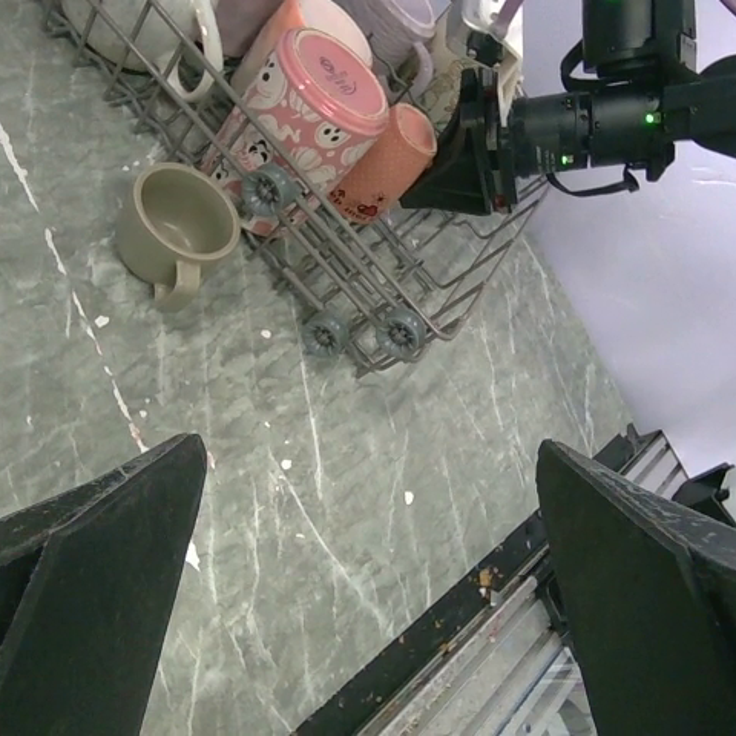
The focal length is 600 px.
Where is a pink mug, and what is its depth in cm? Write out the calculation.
Position in the image: (316, 95)
Edge pixels: (245, 93), (353, 165)
Size in the image = sqrt((353 - 245)^2 + (165 - 93)^2) = 130 px
Real size: about 7.9 cm
Distance = focal length * real size / size in the image = 600 * 7.9 / 130 = 36.5 cm
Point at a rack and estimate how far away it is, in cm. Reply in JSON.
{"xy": [411, 259], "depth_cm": 55.6}
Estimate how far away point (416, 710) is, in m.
0.380
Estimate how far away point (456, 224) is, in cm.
65.8
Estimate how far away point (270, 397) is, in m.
0.404
